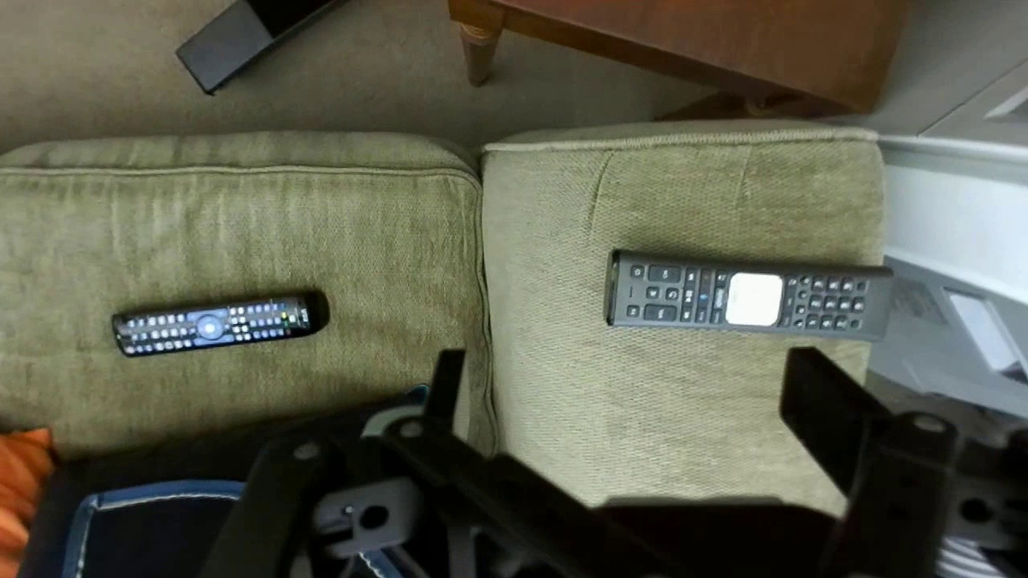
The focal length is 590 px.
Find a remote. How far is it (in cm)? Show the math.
Pixel: (826, 302)
Endpoints: (608, 287), (890, 304)
Span in pixels = √((890 - 608)² + (304 - 287)²) = 283 px
True span ≈ 18.5 cm
Depth = focal length × true span / span in pixels = 590 × 18.5 / 283 = 38.6 cm
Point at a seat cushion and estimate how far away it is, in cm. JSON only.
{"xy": [637, 408], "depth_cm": 44.4}
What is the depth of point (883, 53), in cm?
49.0
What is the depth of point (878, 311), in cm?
38.8
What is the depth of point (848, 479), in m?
0.129
